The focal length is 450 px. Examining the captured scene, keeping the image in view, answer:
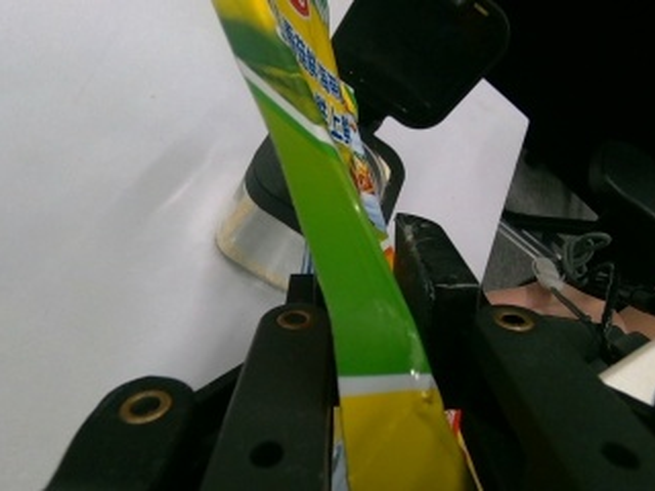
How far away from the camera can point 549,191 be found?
5.301 ft

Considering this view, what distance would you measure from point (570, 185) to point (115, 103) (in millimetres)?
1477

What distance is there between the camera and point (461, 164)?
1.323 ft

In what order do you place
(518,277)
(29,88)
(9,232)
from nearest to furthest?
(9,232)
(29,88)
(518,277)

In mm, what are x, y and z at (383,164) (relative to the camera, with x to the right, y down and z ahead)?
(30, -44, 240)

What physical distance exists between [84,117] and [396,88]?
18.3 cm

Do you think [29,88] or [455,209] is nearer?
[29,88]

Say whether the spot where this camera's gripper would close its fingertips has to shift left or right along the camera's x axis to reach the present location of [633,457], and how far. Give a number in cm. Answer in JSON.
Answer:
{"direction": "right", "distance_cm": 2.3}

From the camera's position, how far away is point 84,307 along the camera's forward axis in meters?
0.22

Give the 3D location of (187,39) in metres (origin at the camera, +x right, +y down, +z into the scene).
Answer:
(-0.102, -0.149, 0.322)

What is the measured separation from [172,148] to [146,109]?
32mm

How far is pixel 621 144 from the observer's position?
0.41 meters

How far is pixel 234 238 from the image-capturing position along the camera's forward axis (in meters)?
0.27

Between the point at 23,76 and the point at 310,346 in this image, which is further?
the point at 23,76

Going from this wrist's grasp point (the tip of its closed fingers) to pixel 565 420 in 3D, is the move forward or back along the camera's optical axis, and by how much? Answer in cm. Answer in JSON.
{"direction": "back", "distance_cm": 5.8}

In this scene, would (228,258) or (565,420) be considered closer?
(565,420)

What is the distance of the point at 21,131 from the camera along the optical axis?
244 mm

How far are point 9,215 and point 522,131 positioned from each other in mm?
458

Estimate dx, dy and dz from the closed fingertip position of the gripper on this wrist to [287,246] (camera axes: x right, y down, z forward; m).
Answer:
(-0.036, -0.001, 0.172)

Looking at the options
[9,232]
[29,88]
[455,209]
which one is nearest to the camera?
[9,232]

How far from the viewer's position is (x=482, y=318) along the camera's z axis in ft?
0.25

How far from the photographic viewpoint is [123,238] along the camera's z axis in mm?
245

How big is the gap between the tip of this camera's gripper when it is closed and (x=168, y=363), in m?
0.16

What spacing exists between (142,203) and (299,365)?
0.22 metres

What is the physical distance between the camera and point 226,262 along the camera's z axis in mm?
266

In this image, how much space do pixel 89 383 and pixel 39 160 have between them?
4.90 inches

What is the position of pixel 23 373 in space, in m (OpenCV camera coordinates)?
(-0.138, 0.058, 0.201)
